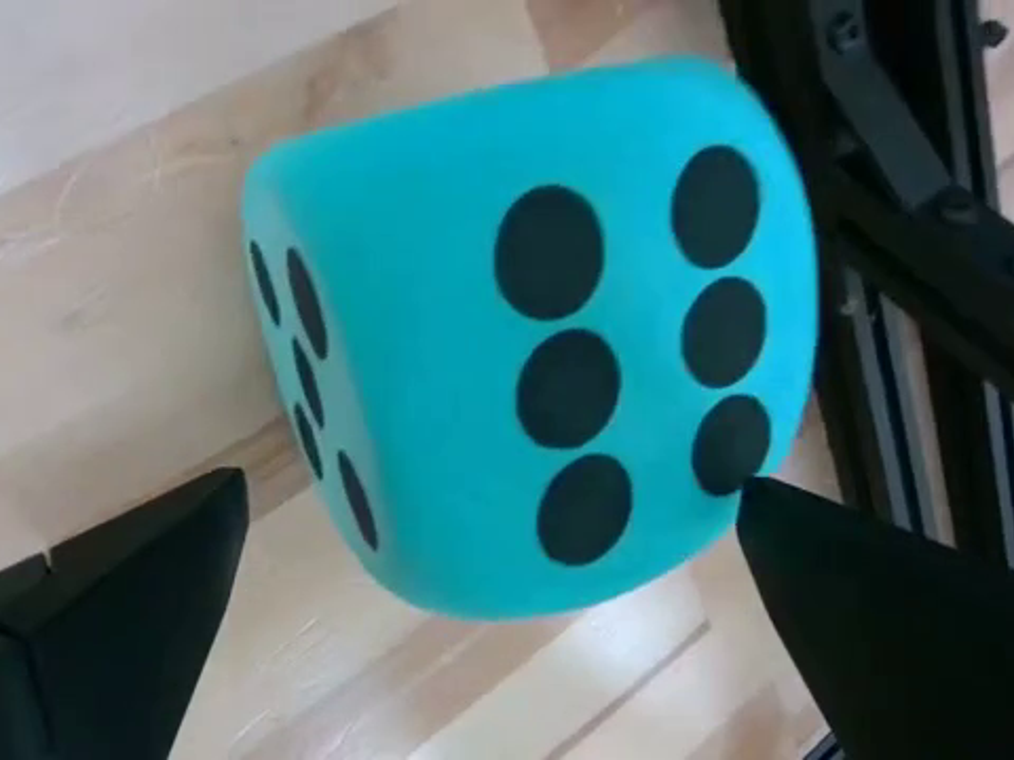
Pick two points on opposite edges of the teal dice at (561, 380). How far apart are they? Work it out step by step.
Real size: about 7.4 cm
Edge pixels: (490, 92), (614, 594)
Size in pixels = sqrt((614 - 490)^2 + (594 - 92)^2) = 517 px
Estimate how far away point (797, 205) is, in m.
0.10
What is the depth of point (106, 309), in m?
0.14
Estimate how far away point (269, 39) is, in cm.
14.0
